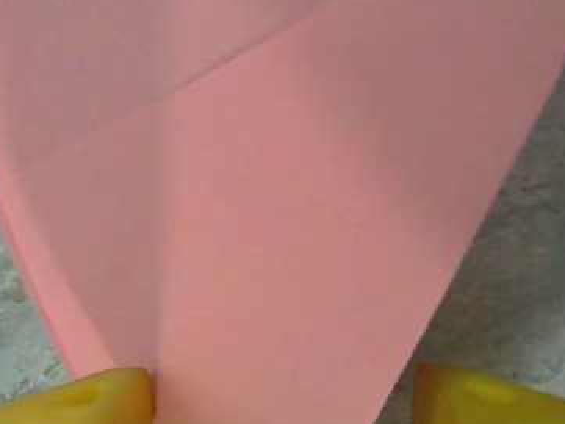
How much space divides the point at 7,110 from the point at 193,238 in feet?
0.15

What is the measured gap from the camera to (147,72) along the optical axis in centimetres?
9.9

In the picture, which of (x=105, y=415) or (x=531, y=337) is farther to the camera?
(x=531, y=337)

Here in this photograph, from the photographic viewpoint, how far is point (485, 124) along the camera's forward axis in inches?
3.26

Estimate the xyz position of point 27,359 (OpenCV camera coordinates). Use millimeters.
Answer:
(-48, 28, 116)

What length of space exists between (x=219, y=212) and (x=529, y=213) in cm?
5.2

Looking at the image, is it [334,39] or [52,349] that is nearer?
[334,39]

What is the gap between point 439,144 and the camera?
0.08 metres

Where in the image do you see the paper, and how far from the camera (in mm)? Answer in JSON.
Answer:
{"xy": [263, 185], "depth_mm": 91}

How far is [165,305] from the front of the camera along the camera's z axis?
0.10 m

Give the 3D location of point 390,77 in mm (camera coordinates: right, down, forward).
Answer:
(15, -19, 86)

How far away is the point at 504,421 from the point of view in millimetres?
73

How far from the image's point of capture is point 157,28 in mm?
99

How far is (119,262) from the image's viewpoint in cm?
10.1

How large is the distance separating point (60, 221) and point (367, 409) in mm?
59

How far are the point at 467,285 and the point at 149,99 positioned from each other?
6.1 cm

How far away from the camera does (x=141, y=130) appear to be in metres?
0.10

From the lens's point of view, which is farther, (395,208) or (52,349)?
(52,349)
